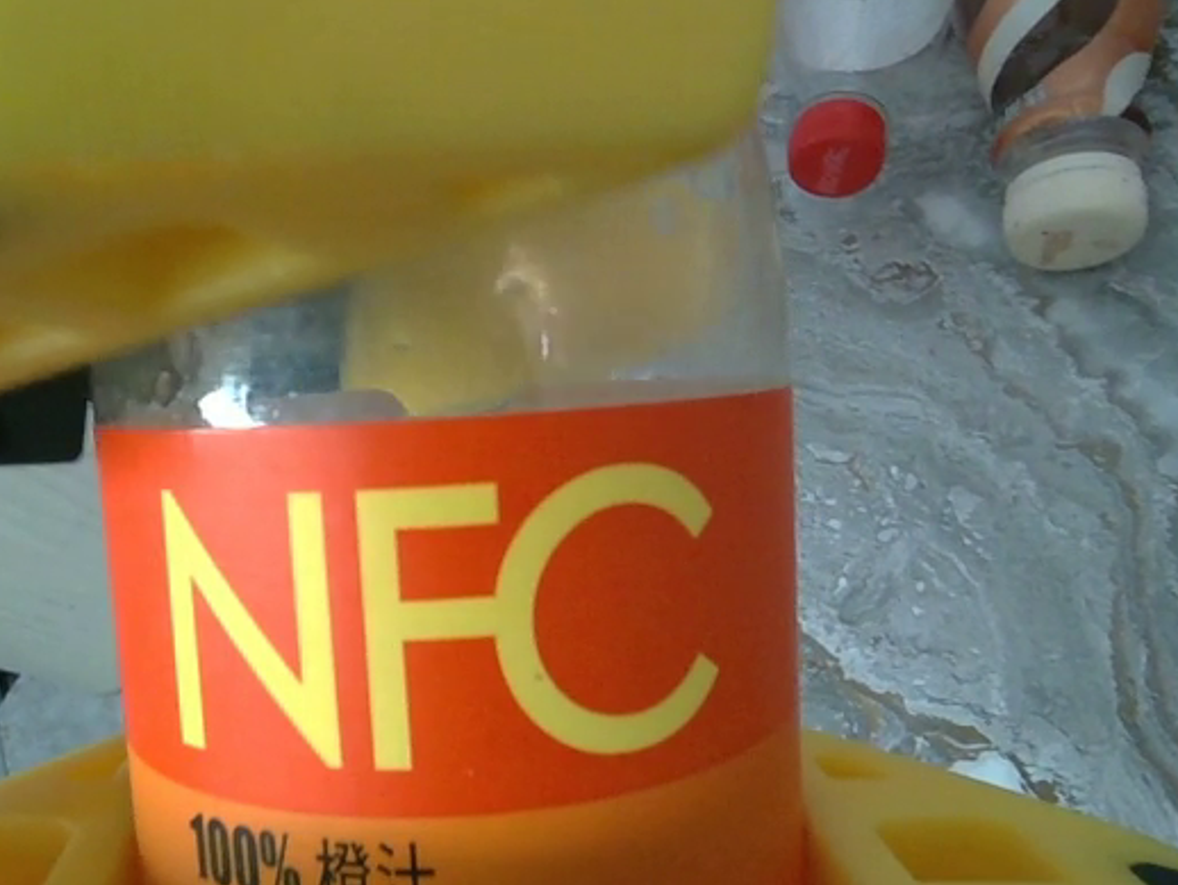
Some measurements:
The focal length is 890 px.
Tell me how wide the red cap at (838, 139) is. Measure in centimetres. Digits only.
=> 2.9
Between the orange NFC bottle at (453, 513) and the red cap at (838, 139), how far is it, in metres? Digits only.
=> 0.277
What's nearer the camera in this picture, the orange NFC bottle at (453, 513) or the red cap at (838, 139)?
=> orange NFC bottle
